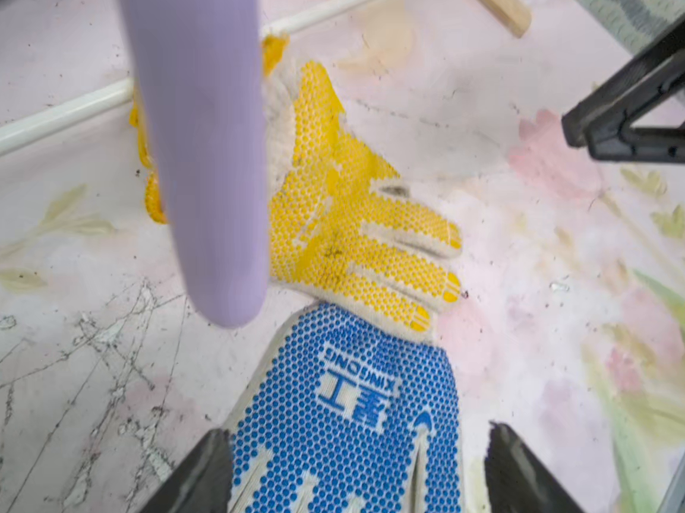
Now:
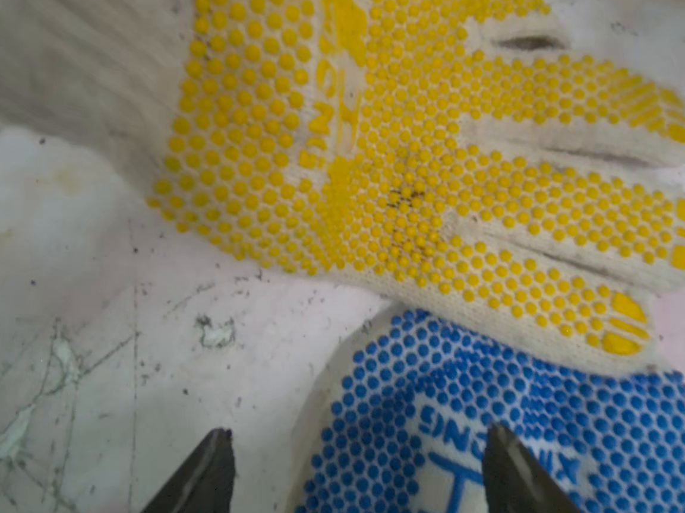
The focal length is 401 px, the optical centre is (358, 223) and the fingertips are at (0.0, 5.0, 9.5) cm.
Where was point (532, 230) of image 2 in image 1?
[386, 275]
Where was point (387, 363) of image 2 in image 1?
[313, 325]
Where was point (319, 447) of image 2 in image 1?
[275, 359]
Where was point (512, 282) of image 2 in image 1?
[375, 295]
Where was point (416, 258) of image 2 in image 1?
[334, 281]
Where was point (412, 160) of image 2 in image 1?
[339, 236]
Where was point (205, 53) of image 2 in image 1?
[281, 195]
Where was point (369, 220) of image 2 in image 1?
[315, 261]
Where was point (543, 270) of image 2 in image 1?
[389, 292]
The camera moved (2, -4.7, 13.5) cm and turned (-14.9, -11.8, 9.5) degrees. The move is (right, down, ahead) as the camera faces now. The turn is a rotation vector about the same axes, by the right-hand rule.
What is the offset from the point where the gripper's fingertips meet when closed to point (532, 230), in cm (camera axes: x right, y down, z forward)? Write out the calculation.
In image 1: (386, 275)
Lens distortion: small, but non-square pixels can throw off triangulation
Depth ≈ 11.7 cm
Right of the camera = (x − centre x) × depth / focal length = (532 − 358) × 11.7 / 401 = 5.1 cm
Down from the camera = (y − centre y) × depth / focal length = (230 − 223) × 11.7 / 401 = 0.2 cm
From the fingertips = (right, down, depth) − fingertips = (5.1, 0.2, 11.7) − (0.0, 5.0, 9.5) = (5.1, -4.8, 2.2) cm
Is that point where the fingertips would close? no
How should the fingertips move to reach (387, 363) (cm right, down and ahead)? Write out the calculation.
In image 1: (313, 325)
Lens distortion: small
Corrected for the turn = (313, 325) rotated by (14.9, 11.8, -9.5) degrees = (405, 218)
Parallax in y = 218 − 363 = -145 px
Pixels from centre = 218 − 223 = -5 px
Depth = (focal length × move down − pixels from centre × move ahead) / parallax = (401 × (-4.7) − (-5) × 13.5) / (-145) = (-1884.7 − (-67.5)) / (-145) = -1817.2 / (-145) = 12.5 cm
Right of the camera ≈ 0.9 cm
Down from the camera ≈ 4.1 cm
From the fingertips = (right, down, depth) − fingertips = (0.9, 4.1, 12.5) − (0.0, 5.0, 9.5) = (0.9, -0.9, 3.0) cm
Is that point where the fingertips would close? no
